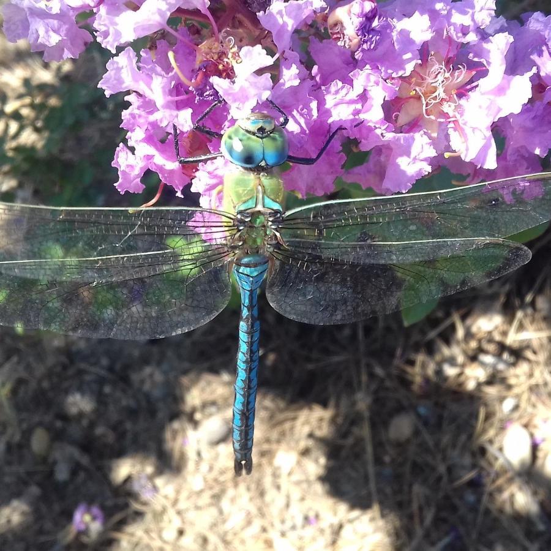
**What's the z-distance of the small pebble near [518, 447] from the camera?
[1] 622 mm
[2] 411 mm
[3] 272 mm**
2

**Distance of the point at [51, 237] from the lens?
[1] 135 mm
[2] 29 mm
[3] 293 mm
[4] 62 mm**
3

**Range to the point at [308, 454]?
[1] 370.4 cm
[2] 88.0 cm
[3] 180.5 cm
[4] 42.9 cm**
4

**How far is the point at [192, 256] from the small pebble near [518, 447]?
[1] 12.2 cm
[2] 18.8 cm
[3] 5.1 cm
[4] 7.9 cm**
2

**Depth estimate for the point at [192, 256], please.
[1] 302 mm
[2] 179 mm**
1

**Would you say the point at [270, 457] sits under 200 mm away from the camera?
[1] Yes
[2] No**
2

